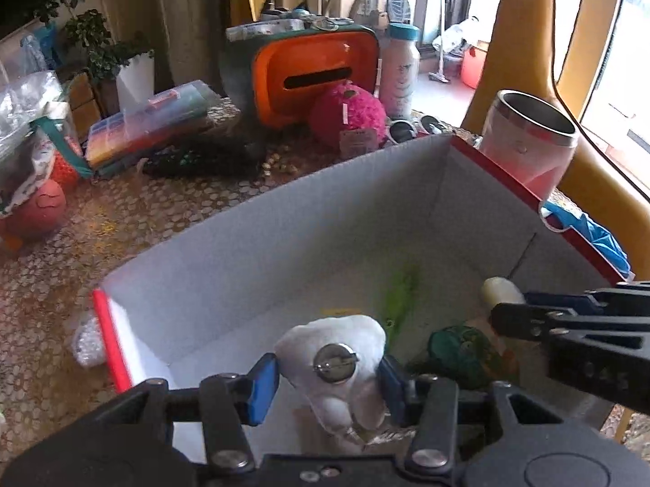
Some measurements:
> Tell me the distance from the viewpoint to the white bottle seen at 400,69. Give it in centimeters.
~36.9 cm
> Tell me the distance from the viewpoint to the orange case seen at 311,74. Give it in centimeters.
~36.6 cm
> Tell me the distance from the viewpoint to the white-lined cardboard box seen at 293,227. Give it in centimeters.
~22.0 cm
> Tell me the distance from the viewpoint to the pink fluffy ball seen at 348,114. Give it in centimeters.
~35.0 cm
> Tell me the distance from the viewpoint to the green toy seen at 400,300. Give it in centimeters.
~26.2 cm
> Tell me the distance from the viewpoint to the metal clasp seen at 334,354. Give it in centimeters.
~13.9 cm
